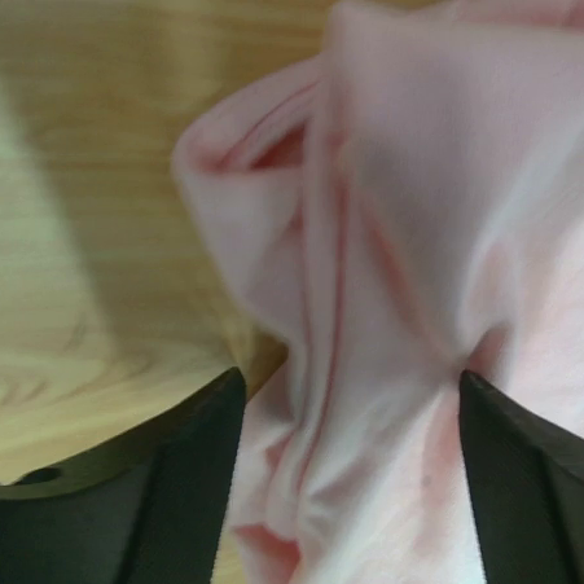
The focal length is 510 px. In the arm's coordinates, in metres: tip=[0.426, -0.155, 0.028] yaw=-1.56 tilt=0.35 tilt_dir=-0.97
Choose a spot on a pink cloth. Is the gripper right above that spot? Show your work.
Pink cloth: at (505, 188)
Going straight down, the gripper lands at: (350, 383)
Error right in the picture ≈ 0.036 m
Error up in the picture ≈ 0.059 m
Picture right, in the arm's axes = (cos(yaw), sin(yaw)) = (cos(-1.56), sin(-1.56)) = (0.011, -1.000)
Picture up, in the arm's axes = (-sin(yaw), cos(yaw)) = (1.000, 0.011)
Move = error right × picture right + error up × picture up = 0.036 × (0.011, -1.000) + 0.059 × (1.000, 0.011) = (0.059, -0.035) m
Goal = tip + move = (0.426, -0.155) + (0.059, -0.035) = (0.485, -0.190) m
Distance to move = √(0.059² + (-0.035)²) = 0.069 m
Lined up (within 0.02 m)? 0.069 ≥ 0.02, so no
